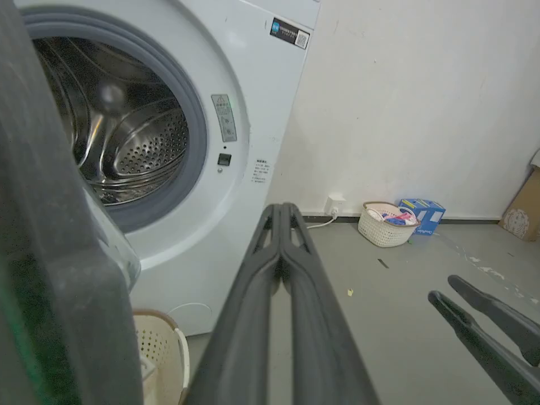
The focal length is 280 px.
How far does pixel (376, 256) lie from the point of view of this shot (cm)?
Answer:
about 128.6 centimeters
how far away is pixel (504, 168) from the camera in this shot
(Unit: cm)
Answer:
about 176.7 centimeters
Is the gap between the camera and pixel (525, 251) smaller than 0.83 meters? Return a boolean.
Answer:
false
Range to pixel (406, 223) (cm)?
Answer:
about 136.5 centimeters
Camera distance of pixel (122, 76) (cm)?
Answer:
about 68.8 centimeters
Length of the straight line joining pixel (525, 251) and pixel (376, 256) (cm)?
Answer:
about 138.6 centimeters
